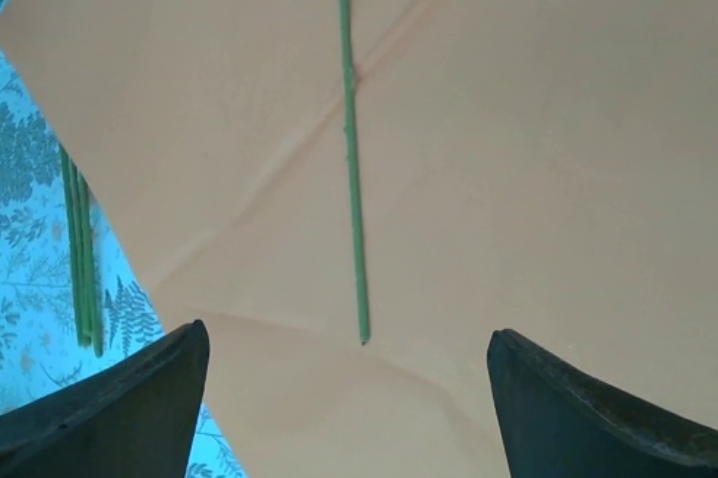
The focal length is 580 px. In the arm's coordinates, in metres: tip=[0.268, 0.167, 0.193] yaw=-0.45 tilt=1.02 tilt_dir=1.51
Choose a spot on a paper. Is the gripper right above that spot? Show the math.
Paper: pixel (588, 98)
Going straight down, the gripper lands at: (529, 314)
Gap right in the image ~ 0.031 m
Gap up in the image ~ 0.109 m
Image right, in the arm's axes = (cos(yaw), sin(yaw)) = (cos(-0.45), sin(-0.45)) = (0.900, -0.435)
Image up, in the arm's axes = (-sin(yaw), cos(yaw)) = (0.435, 0.900)
Move = gap right * image right + gap up * image up = 0.031 * (0.900, -0.435) + 0.109 * (0.435, 0.900) = (0.075, 0.085) m
New position = tip + move = (0.268, 0.167) + (0.075, 0.085) = (0.343, 0.252) m
Length of the move = sqrt(0.075**2 + 0.085**2) = 0.113 m
Lined up (within 0.02 m)? 0.113 >= 0.02, so no
